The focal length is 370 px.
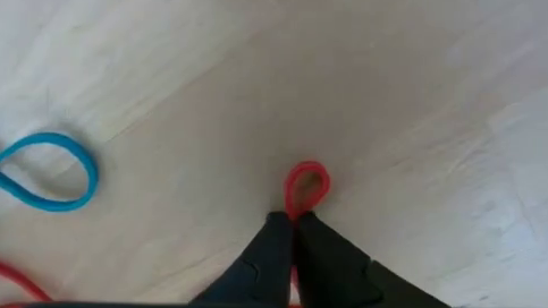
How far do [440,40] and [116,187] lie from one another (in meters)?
0.09

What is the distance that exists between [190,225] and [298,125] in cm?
4.2

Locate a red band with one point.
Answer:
(308, 188)

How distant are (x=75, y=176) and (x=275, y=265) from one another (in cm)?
6.1

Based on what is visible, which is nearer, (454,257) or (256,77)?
(256,77)

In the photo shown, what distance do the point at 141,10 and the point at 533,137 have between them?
9.5cm

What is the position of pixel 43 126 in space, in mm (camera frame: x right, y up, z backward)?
(-58, 7, -88)

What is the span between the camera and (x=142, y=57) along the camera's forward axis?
0.269ft

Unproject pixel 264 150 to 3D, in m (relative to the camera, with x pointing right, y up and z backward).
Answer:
(-0.003, 0.001, -0.092)

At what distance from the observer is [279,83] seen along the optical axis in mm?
85

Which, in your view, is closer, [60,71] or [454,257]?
[60,71]

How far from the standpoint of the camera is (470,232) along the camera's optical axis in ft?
0.34

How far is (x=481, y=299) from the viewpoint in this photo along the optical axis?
11.3 cm

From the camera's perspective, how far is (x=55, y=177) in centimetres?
9.4

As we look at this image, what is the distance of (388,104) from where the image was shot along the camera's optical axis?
0.287 ft

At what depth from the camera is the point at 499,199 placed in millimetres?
98

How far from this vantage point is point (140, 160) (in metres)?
0.09
